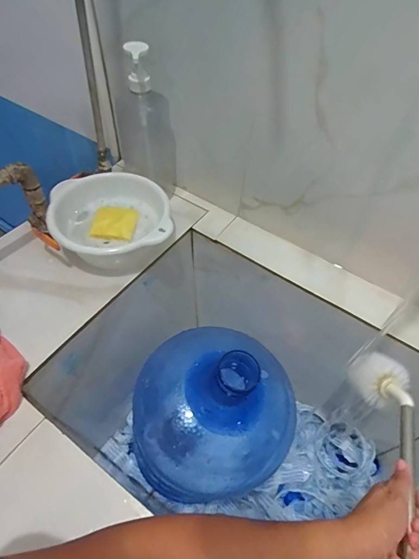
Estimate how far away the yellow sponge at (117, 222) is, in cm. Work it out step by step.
Opposite edges: (91, 224), (137, 223)
Real size ~ 8.5 cm
Size in the image = sqrt((137 - 91)**2 + (224 - 223)**2) = 46 px
Focal length ~ 350 px
Distance from the camera = focal length * real size / size in the image = 350 * 8.5 / 46 = 64.7 cm
